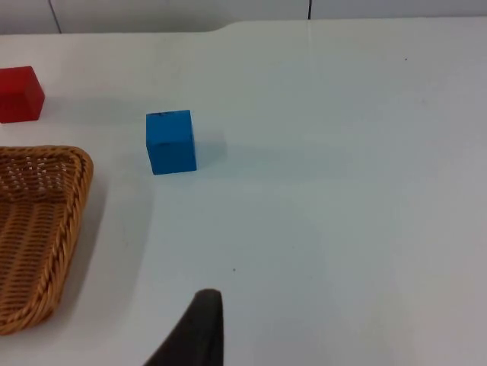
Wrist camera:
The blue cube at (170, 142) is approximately 2.0 inches in width.
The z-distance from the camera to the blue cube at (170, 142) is 19.3 inches.
